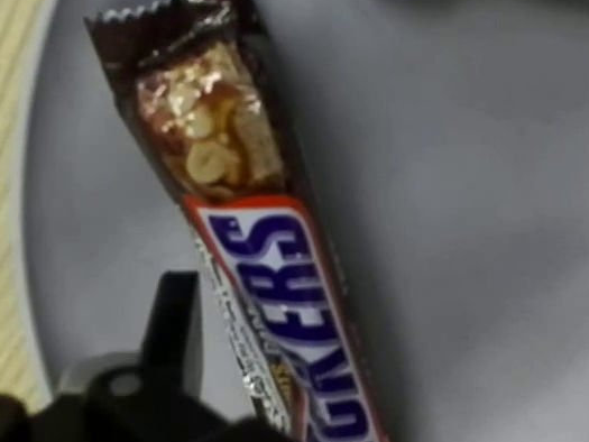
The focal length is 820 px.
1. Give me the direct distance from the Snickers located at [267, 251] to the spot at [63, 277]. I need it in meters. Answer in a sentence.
Taking depth into account, the Snickers located at [267, 251] and the spot at [63, 277] are 0.052 meters apart.
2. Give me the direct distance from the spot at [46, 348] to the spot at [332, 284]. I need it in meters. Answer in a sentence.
Taking depth into account, the spot at [46, 348] and the spot at [332, 284] are 0.066 meters apart.
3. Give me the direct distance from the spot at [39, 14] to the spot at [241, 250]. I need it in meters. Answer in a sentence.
Taking depth into account, the spot at [39, 14] and the spot at [241, 250] are 0.061 meters apart.
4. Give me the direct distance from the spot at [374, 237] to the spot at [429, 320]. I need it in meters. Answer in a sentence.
Taking depth into account, the spot at [374, 237] and the spot at [429, 320] are 0.022 meters apart.
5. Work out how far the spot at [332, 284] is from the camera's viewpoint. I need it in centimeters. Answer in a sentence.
From the viewpoint of this photo, the spot at [332, 284] is 15.6 centimeters away.
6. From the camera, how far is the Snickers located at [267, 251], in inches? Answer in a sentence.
The range from the camera to the Snickers located at [267, 251] is 5.9 inches.
